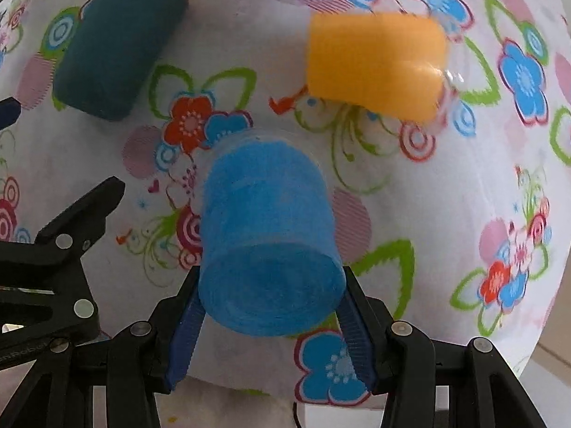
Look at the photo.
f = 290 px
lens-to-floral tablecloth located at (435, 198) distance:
0.179 m.
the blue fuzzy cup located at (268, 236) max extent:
0.080 m.
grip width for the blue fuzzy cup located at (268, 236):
0.049 m.
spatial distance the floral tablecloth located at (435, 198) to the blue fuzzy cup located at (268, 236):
0.150 m.
